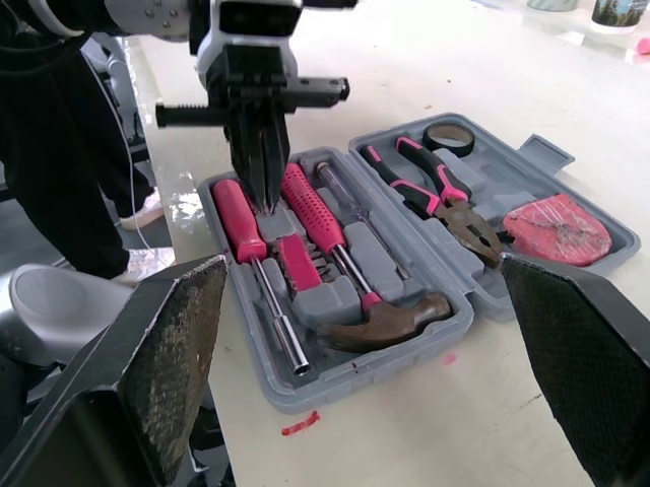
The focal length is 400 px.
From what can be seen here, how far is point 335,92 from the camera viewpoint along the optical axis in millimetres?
245

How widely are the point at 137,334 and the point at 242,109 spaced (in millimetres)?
199

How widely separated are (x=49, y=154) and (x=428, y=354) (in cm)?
99.9

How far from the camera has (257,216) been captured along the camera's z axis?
0.278m

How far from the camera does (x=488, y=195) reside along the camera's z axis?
0.978 feet

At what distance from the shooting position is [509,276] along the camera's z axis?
0.099 metres

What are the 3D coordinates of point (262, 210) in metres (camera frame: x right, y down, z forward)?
(-0.036, -0.018, 0.218)

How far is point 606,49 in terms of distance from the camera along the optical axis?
511mm

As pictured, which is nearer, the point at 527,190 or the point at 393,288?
the point at 393,288

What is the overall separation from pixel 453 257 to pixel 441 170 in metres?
0.087

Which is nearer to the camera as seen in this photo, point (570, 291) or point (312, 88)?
point (570, 291)

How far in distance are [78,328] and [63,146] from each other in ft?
2.494

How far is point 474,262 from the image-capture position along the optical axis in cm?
24.2

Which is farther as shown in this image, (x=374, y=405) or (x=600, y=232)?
(x=600, y=232)

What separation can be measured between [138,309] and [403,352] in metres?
0.157

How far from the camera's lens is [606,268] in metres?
0.233

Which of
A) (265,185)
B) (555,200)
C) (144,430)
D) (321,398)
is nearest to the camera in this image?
(144,430)

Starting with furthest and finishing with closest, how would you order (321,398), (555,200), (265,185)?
(555,200)
(265,185)
(321,398)

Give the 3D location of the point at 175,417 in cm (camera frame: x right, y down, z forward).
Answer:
(-2.7, 3.1, 6.9)

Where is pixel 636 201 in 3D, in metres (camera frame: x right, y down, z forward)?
(0.230, -0.032, 0.290)

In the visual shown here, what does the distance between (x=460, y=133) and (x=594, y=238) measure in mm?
143

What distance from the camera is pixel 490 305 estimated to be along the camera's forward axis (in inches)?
8.60

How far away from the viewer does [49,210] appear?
3.008ft
